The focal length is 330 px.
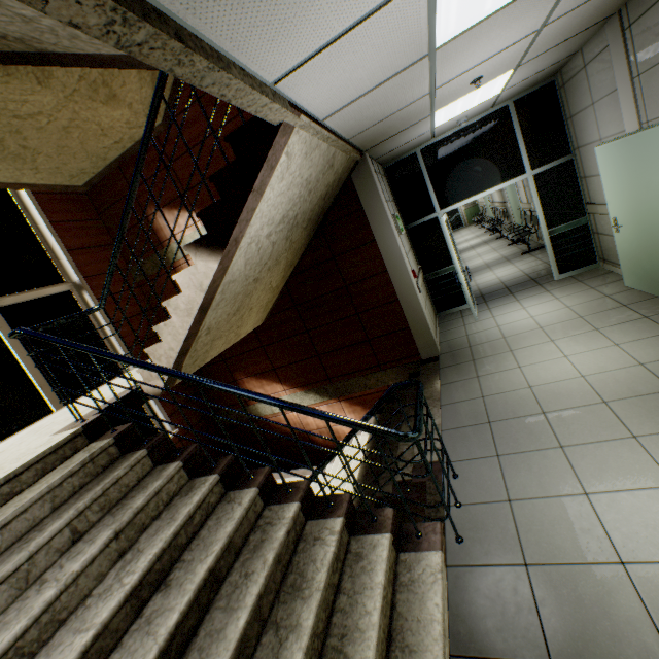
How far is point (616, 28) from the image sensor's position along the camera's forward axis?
360cm

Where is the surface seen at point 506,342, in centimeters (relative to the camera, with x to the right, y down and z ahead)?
(260, 19, 485)

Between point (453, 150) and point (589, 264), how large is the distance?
3254mm

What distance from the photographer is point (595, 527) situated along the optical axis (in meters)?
2.11

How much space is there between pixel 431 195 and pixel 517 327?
3007 mm

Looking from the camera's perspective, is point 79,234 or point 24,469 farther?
point 79,234

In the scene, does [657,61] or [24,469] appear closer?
[24,469]

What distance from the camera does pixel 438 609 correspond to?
1.90 m

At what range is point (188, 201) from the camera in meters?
5.71

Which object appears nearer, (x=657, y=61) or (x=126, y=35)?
(x=126, y=35)

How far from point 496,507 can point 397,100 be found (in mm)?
3712

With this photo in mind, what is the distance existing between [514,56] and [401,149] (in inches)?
93.0

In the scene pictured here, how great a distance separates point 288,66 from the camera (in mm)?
1879

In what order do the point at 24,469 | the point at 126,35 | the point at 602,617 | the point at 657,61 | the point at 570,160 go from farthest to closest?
1. the point at 570,160
2. the point at 657,61
3. the point at 24,469
4. the point at 602,617
5. the point at 126,35

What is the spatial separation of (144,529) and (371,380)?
417 centimetres

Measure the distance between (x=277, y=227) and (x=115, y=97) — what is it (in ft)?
9.97

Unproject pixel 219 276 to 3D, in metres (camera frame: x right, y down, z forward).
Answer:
(-1.02, -0.49, 3.05)

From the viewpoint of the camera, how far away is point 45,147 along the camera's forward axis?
4527mm

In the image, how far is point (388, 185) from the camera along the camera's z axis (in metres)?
6.52

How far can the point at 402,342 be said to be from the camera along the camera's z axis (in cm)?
551

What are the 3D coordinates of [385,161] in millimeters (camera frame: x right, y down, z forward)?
(1039, -3118, 6102)

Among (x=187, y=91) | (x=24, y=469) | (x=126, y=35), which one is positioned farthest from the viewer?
(x=187, y=91)

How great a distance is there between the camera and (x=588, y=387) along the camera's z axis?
329 cm
